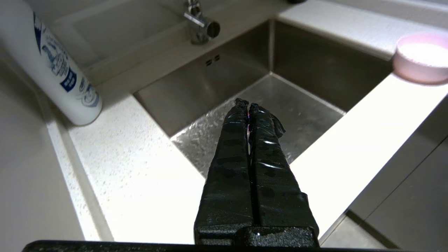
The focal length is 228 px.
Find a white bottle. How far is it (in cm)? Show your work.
Pixel: (56, 62)
Opposite edges: (29, 75), (63, 47)
Apparent size = sqrt((63 - 29)**2 + (75 - 47)**2) = 44 px
True size ~ 7.6 cm
Distance from the camera = focal length * true size / apparent size = 228 * 7.6 / 44 = 39.4 cm
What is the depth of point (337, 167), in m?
0.342
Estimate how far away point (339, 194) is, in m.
0.315
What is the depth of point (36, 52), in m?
0.370
